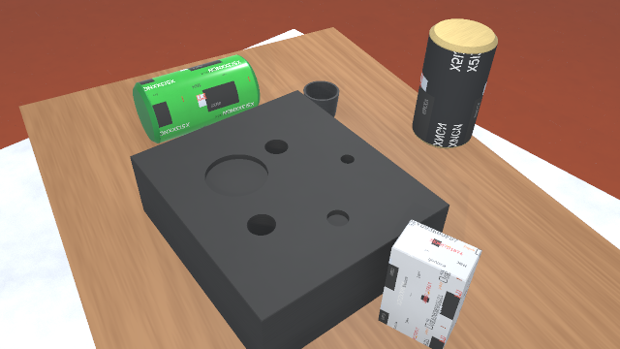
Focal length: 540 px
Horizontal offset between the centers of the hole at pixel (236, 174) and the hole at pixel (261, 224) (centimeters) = 6.1
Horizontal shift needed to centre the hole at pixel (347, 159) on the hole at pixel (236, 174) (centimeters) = 9.6
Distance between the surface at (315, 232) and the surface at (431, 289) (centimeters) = 9.3
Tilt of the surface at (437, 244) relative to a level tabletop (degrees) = 0
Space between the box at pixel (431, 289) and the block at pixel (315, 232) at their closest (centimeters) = 0.5
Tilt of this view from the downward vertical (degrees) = 48
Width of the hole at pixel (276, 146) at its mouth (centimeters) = 2.1
